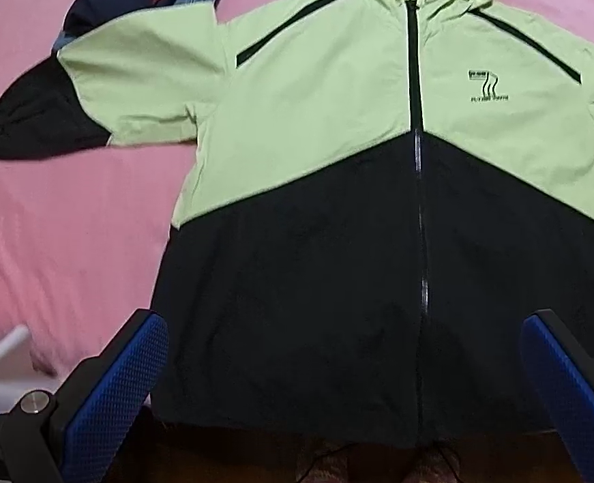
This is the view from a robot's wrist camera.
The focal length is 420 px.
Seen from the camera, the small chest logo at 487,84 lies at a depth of 0.481 meters.
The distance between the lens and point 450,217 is 0.427 meters.
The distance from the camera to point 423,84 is 0.491 meters.
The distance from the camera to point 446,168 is 0.449 meters.
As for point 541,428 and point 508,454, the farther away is point 508,454.
